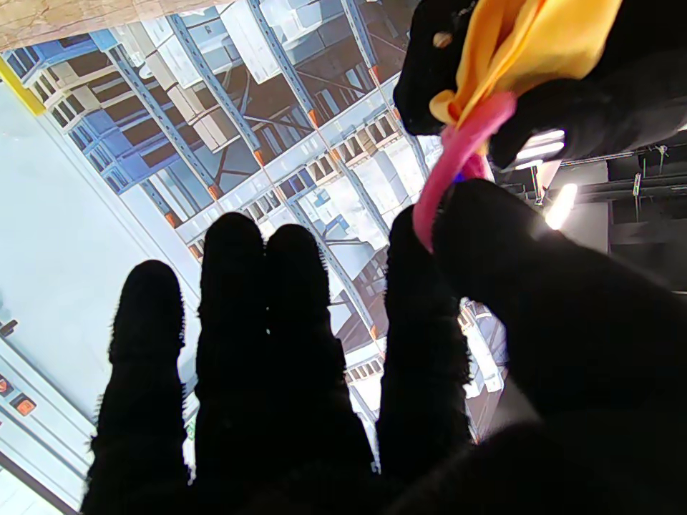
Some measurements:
1. Please tell me whether the surface at (527, 265) or the surface at (386, 61) is farther from the camera.
The surface at (386, 61) is the farther one.
2. does the surface at (21, 285) exceed 20cm in distance from the camera
Return a boolean.
True
3. Give an estimate of the distance between the surface at (386, 61) and the surface at (265, 198). Measure in cm. A rough figure will do.
Best guess: 47cm.
4. What depth would a depth sensor at the camera report for the surface at (77, 122), in cm? A rough figure will do.
Roughly 40cm.
5. camera distance: the surface at (180, 195) less than the surface at (283, 53)? Return a boolean.
True
6. Report the depth value at the surface at (265, 198). Measure in cm. A rough figure will do.
Roughly 57cm.
7. Based on this photo, what's the distance between the surface at (180, 195) and the surface at (77, 122), in cm? A rough figure will do.
Straight line: 13cm.
